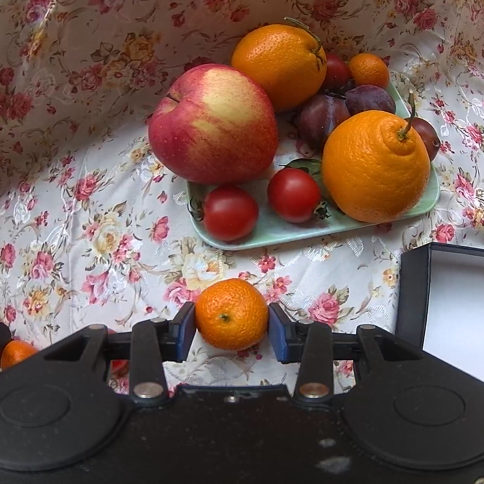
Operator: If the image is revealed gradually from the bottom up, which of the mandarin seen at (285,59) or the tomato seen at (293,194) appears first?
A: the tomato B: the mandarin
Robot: A
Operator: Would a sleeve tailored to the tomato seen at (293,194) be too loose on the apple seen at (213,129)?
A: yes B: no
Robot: B
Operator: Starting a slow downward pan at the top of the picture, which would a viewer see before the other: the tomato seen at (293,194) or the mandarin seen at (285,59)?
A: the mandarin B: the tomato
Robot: A
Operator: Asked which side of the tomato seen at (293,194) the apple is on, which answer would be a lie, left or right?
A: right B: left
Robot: A
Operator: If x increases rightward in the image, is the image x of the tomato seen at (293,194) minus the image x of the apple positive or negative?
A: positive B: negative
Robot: A
